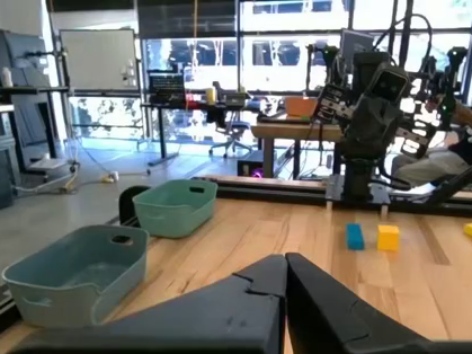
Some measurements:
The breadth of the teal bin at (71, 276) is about 15.5 cm.
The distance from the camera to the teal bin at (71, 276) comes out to 46.2 cm.
